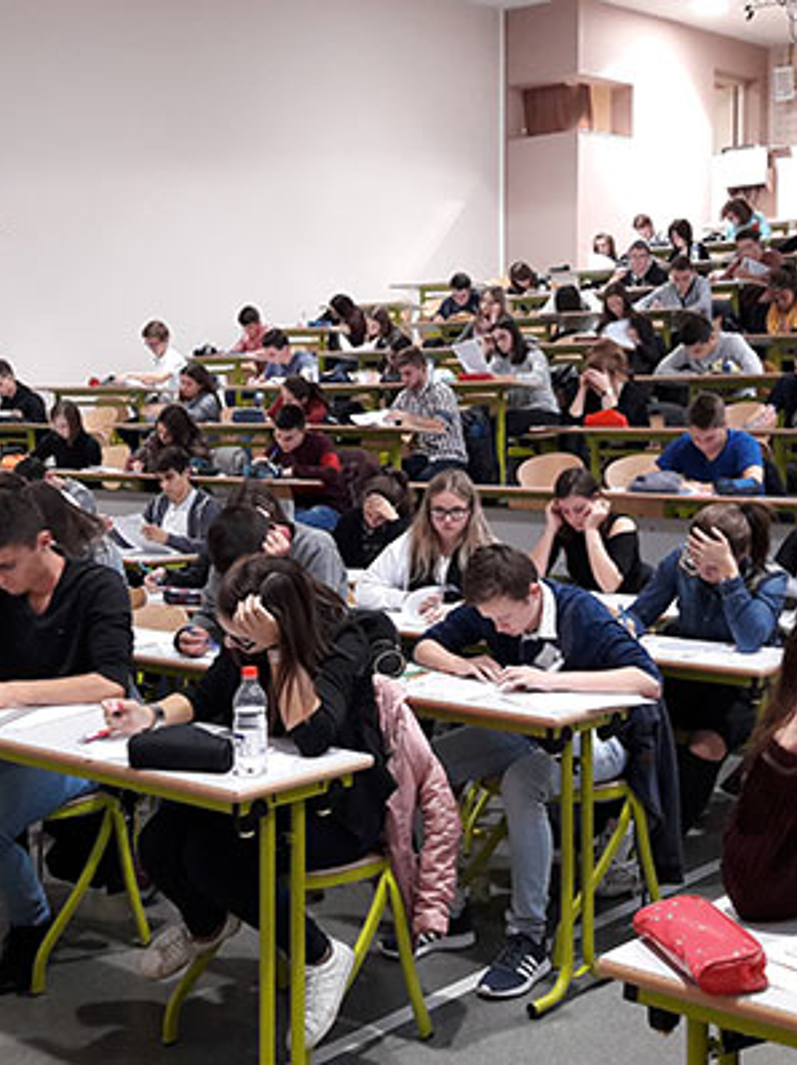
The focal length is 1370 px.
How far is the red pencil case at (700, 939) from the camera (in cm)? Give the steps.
Opposite edges: (650, 903), (761, 992)
True span ≈ 19.0 cm
Span in pixels = √((761 - 650)² + (992 - 903)²) = 142 px
Distance = focal length · true span / span in pixels = 1370 · 19.0 / 142 = 183.3 cm
